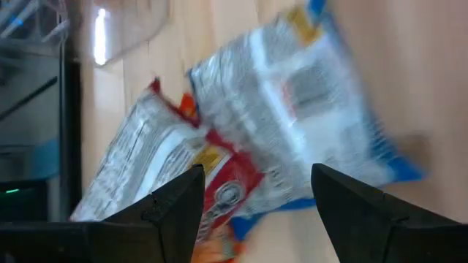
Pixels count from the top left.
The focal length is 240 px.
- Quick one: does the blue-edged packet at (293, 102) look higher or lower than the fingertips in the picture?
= higher
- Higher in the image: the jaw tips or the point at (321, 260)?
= the jaw tips
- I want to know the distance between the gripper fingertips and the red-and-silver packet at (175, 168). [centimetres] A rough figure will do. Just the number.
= 5
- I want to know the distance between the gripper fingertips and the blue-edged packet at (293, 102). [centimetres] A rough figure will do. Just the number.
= 5
